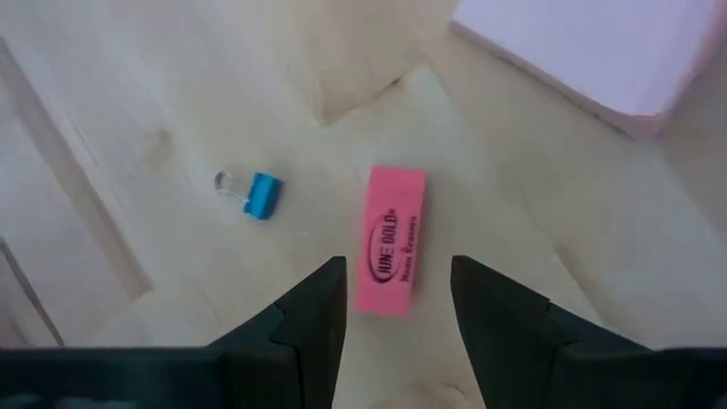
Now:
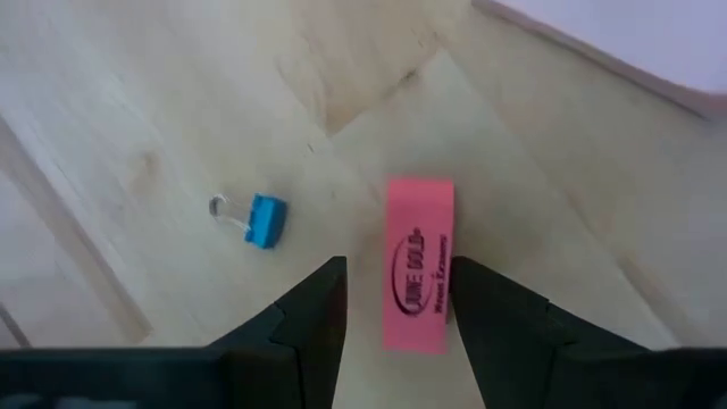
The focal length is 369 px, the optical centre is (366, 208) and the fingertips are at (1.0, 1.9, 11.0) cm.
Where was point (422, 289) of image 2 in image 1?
[392, 260]
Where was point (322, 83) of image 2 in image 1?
[320, 83]
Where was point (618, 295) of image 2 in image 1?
[554, 277]
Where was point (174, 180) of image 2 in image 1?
[185, 155]
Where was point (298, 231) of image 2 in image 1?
[290, 205]
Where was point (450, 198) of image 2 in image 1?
[421, 186]
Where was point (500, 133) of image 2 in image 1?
[465, 136]
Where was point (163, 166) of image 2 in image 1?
[176, 142]
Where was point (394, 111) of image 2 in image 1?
[380, 111]
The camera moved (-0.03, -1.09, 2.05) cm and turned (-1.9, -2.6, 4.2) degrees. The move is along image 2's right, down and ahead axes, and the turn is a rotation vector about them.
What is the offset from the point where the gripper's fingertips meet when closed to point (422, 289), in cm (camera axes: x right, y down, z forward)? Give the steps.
In image 1: (392, 260)
Lens distortion: small
Corrected for the turn = (392, 260) rotated by (1.9, 2.6, -4.2) degrees = (412, 245)
Shift in y = 245 - 289 = -44 px
Pixels from centre = 245 - 208 = 37 px
Depth = (focal length · move down - pixels from centre · move ahead) / shift = (369 · (-1.09) - 37 · 2.05) / (-44) = (-402.21 - 75.85) / (-44) = -478.06 / (-44) = 10.9 cm
Right of the camera = (x - centre x) · depth / focal length = (422 - 366) · 10.9 / 369 = 1.7 cm
Down from the camera = (y - centre y) · depth / focal length = (289 - 208) · 10.9 / 369 = 2.4 cm
From the fingertips = (right, down, depth) - fingertips = (1.7, 2.4, 10.9) - (1.0, 1.9, 11.0) = (0.7, 0.5, -0.1) cm
If I closed now, would that point be between the fingertips? yes
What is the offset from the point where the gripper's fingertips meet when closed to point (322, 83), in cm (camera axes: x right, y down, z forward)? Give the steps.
In image 1: (320, 83)
Lens distortion: small
Corrected for the turn = (320, 83) rotated by (1.9, 2.6, -4.2) degrees = (327, 73)
Shift in y = 73 - 83 = -10 px
Pixels from centre = 73 - 208 = -135 px
Depth = (focal length · move down - pixels from centre · move ahead) / shift = (369 · (-1.09) - (-135) · 2.05) / (-10) = (-402.21 - (-276.75)) / (-10) = -125.46 / (-10) = 12.5 cm
Right of the camera = (x - centre x) · depth / focal length = (322 - 366) · 12.5 / 369 = -1.5 cm
Down from the camera = (y - centre y) · depth / focal length = (83 - 208) · 12.5 / 369 = -4.2 cm
From the fingertips = (right, down, depth) - fingertips = (-1.5, -4.2, 12.5) - (1.0, 1.9, 11.0) = (-2.5, -6.1, 1.5) cm
If I closed now, would that point be between the fingertips? no
